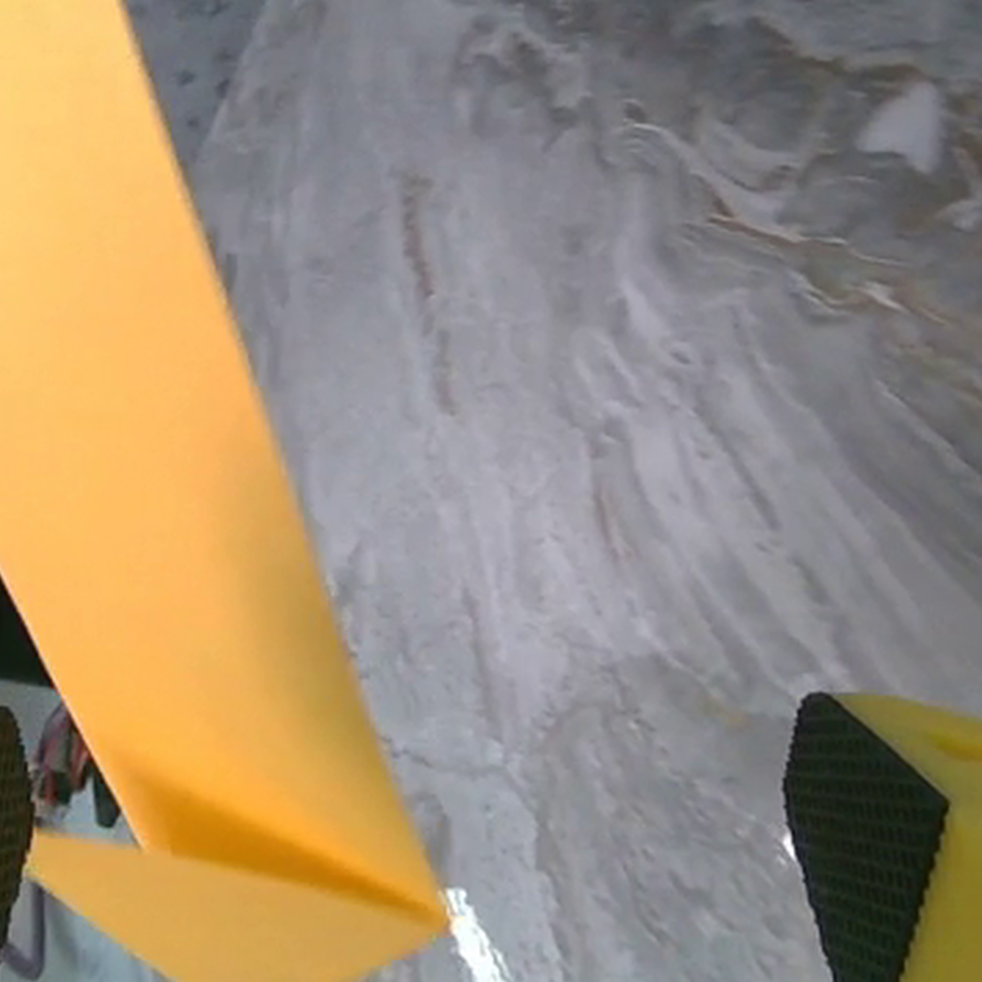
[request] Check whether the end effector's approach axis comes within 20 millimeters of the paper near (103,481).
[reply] No.
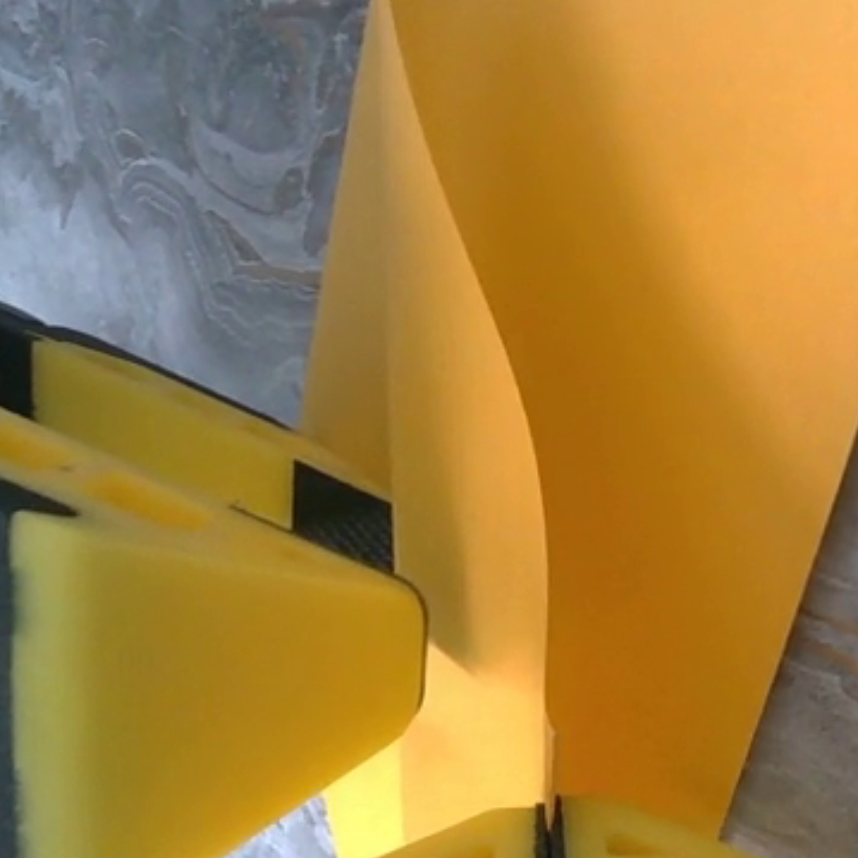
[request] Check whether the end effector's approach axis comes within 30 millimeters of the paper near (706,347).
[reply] No.
